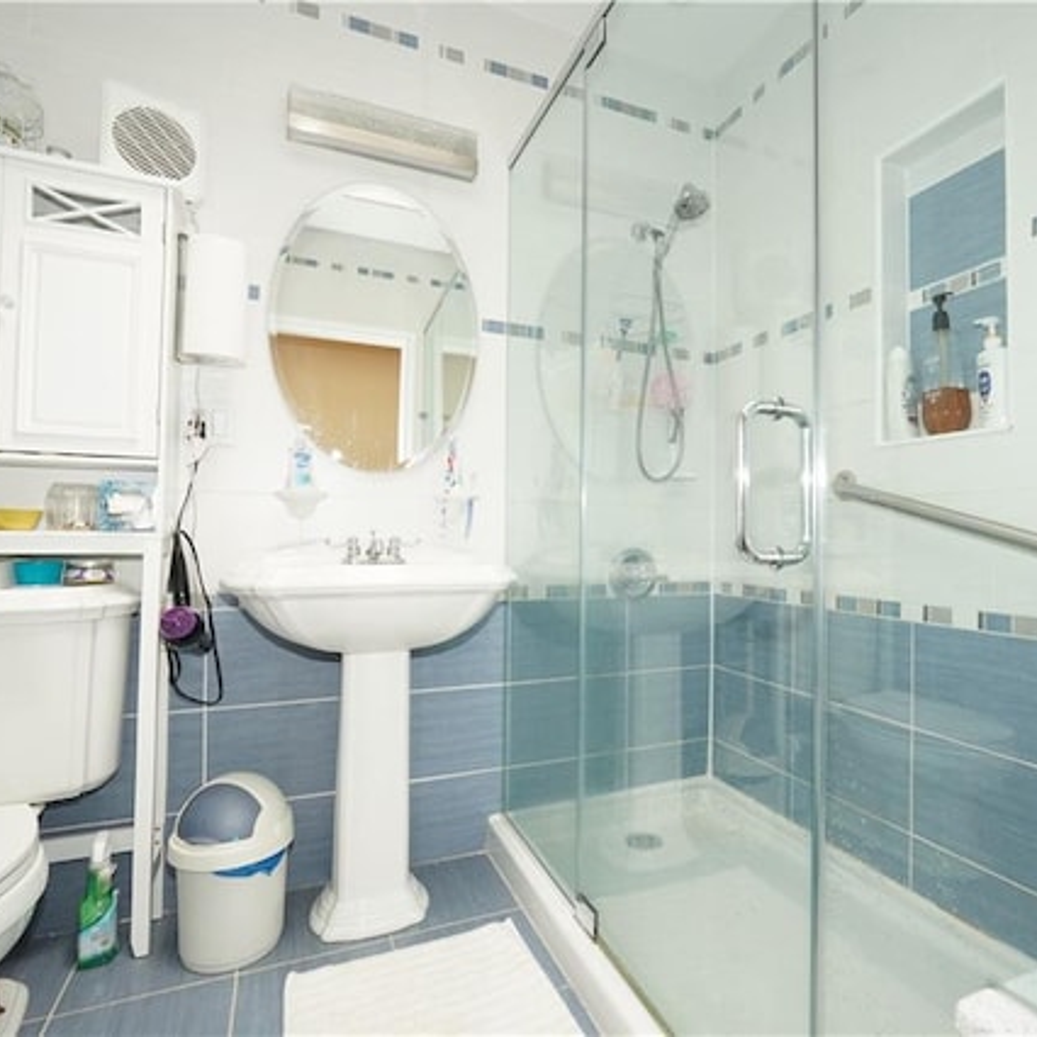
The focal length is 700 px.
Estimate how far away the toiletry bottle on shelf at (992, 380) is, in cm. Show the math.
Edge pixels: (990, 316), (992, 430)
Actual span ≈ 21.5 cm
Span in the image = sqrt((992 - 990)^2 + (430 - 316)^2) = 114 px
Distance = focal length * actual span / span in the image = 700 * 21.5 / 114 = 132.0 cm
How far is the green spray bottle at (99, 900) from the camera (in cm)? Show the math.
Edge pixels: (97, 833), (97, 966)
Actual span ≈ 27.2 cm
Span in the image = 966 - 833 = 133 px
Distance = focal length * actual span / span in the image = 700 * 27.2 / 133 = 143.2 cm
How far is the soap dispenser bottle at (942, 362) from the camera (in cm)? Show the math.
Edge pixels: (944, 291), (943, 435)
Actual span ≈ 28.2 cm
Span in the image = sqrt((944 - 943)^2 + (435 - 291)^2) = 144 px
Distance = focal length * actual span / span in the image = 700 * 28.2 / 144 = 137.1 cm
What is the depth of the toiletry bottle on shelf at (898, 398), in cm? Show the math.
Edge pixels: (897, 345), (902, 440)
Actual span ≈ 18.4 cm
Span in the image = sqrt((902 - 897)^2 + (440 - 345)^2) = 95 px
Distance = focal length * actual span / span in the image = 700 * 18.4 / 95 = 135.6 cm
